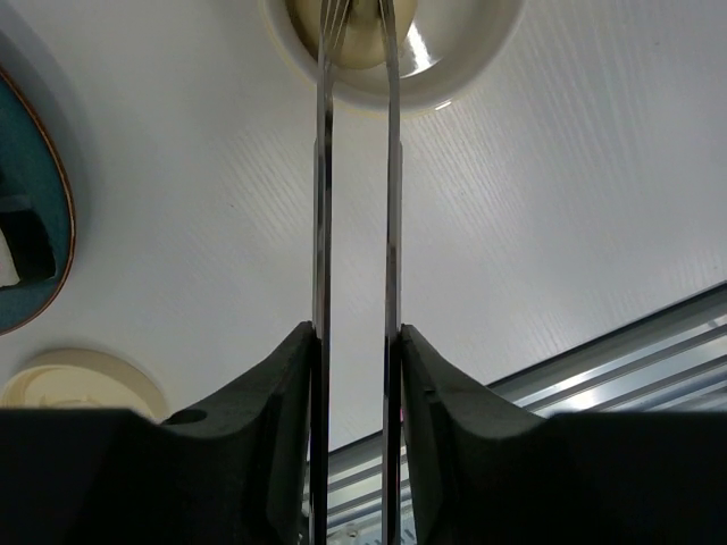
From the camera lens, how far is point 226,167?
0.261 m

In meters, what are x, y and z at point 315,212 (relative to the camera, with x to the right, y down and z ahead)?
(-0.031, -0.039, 0.273)

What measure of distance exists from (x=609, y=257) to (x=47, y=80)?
0.352 meters

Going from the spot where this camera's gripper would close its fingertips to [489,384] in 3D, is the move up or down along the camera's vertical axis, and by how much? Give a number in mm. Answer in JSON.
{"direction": "down", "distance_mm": 65}

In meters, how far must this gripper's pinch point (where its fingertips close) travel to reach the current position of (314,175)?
0.142

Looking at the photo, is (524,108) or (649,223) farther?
(649,223)

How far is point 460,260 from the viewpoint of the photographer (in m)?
0.292

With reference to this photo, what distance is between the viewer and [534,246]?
0.288 metres

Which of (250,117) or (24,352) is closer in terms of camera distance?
(250,117)

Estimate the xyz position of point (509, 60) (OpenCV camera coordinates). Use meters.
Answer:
(0.077, -0.116, 0.236)

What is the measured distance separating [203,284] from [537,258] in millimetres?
224

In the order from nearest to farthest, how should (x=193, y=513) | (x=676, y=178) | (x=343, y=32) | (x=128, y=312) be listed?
1. (x=193, y=513)
2. (x=343, y=32)
3. (x=676, y=178)
4. (x=128, y=312)

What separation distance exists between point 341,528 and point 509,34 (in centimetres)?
42.7

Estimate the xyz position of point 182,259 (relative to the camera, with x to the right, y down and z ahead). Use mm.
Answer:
(-120, -11, 289)

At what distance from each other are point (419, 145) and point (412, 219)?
46mm

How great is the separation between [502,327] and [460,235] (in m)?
0.081

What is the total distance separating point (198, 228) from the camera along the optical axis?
279 mm

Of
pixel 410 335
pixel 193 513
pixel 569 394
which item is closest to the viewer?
pixel 193 513

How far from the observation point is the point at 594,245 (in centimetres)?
28.8

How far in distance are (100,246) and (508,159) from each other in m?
0.262

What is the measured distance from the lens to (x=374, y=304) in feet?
1.008

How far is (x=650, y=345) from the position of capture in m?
0.325

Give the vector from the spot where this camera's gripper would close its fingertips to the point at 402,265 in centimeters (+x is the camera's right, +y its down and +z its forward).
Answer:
(2.7, -2.7, 14.4)

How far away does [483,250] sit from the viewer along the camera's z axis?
0.948 feet

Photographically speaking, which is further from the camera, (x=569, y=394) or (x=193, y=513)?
(x=569, y=394)

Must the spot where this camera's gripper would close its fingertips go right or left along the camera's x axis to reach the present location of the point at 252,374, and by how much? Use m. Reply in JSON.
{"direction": "left", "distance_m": 0.023}

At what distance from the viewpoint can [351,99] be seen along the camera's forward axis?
7.74 inches
